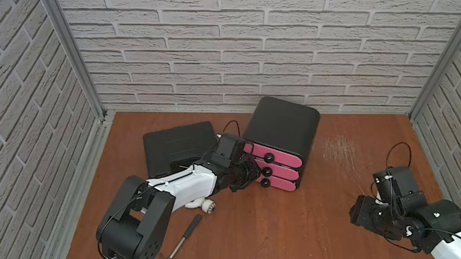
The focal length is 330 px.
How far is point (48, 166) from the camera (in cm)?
94.4
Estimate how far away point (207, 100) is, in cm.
123.1
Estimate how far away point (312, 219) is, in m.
0.963
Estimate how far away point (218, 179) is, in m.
0.715
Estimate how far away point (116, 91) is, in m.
1.188
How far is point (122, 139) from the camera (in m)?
1.152
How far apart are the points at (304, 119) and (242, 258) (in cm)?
44.1
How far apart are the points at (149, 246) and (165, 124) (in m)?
0.751
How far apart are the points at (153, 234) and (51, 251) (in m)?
0.622
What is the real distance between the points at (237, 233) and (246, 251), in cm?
5.8
